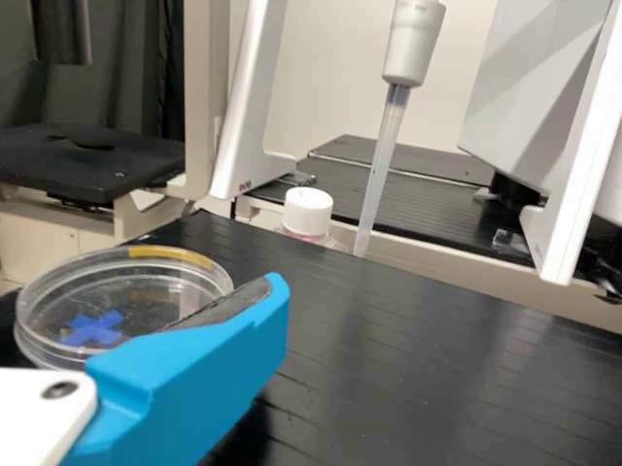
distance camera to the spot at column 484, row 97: 58.0 cm.
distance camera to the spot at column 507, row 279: 37.4 cm.
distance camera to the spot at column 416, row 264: 39.5 cm.
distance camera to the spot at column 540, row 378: 20.2 cm.
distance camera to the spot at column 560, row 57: 41.4 cm.
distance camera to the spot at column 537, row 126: 43.1 cm.
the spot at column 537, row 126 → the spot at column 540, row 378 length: 30.8 cm.
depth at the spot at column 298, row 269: 26.8 cm.
